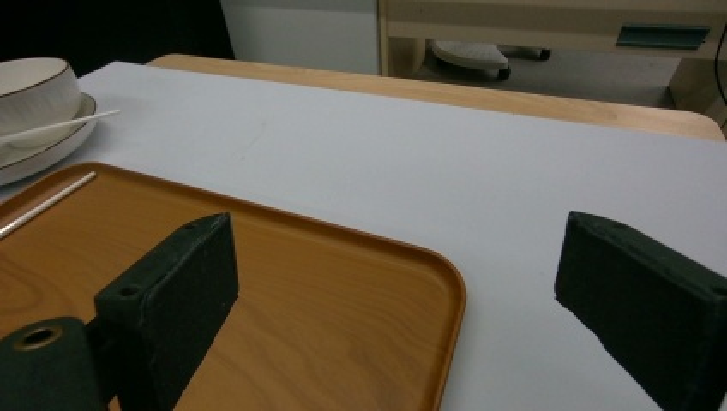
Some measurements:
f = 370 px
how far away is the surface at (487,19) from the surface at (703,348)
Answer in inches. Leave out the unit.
52.7
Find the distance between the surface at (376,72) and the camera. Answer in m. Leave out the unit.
1.472
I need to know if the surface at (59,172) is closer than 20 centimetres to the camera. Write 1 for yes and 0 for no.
0
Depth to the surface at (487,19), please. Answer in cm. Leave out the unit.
119.5
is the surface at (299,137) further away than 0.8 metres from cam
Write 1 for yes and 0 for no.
0
